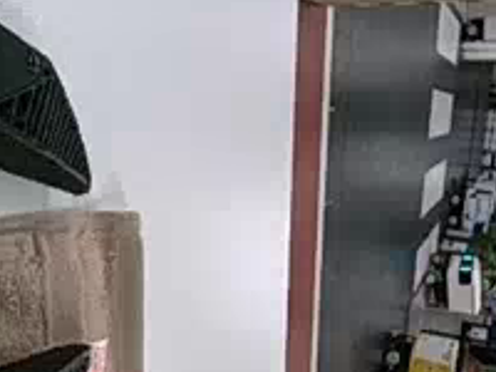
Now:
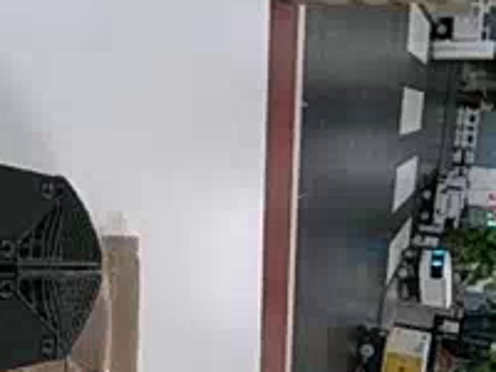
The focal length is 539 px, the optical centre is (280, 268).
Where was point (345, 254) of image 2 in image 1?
[372, 259]
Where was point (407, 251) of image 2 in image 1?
[435, 256]
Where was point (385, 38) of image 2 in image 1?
[414, 40]
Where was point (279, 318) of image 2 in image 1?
[304, 324]
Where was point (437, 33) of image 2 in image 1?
[468, 34]
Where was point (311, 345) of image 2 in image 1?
[336, 351]
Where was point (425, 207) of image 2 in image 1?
[453, 211]
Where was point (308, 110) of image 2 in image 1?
[336, 113]
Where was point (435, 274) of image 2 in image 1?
[463, 279]
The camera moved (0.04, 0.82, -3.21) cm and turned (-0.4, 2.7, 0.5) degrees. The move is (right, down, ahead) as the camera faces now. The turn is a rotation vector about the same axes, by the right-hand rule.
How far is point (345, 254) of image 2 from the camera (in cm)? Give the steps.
In image 1: (372, 259)
Lens distortion: small
With the camera's turn undone = (372, 259) rotated by (0.4, -2.7, -0.5) degrees = (346, 255)
Shift in x = 346 - 345 = 1 px, too small to triangulate
Depth ≈ 453.1 cm
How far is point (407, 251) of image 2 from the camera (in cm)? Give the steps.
In image 1: (435, 256)
Lens distortion: small
With the camera's turn undone = (435, 256) rotated by (0.4, -2.7, -0.5) degrees = (408, 251)
Shift in x = 408 - 407 = 1 px, too small to triangulate
Depth ≈ 793.9 cm
